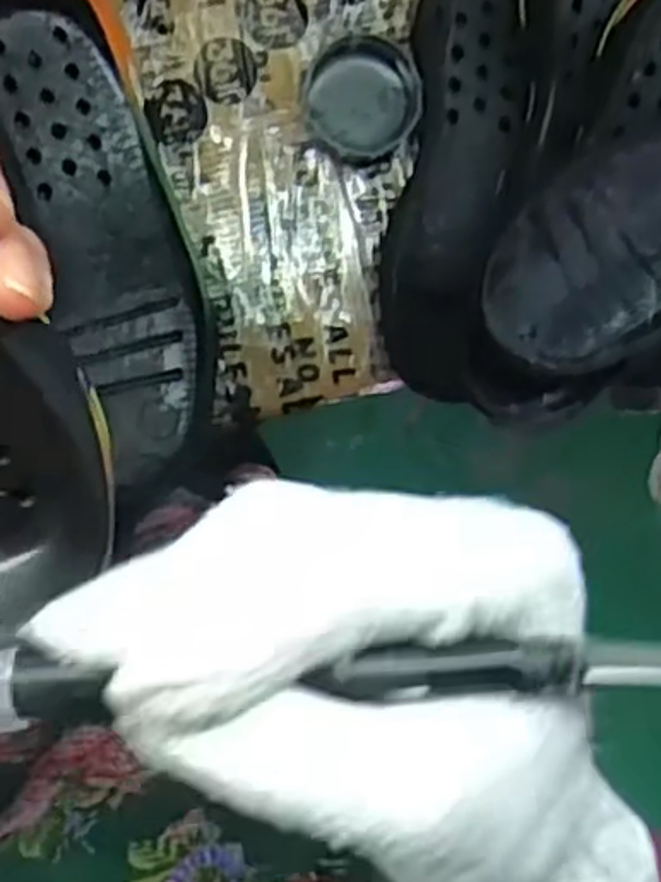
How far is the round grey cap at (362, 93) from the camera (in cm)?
53.2
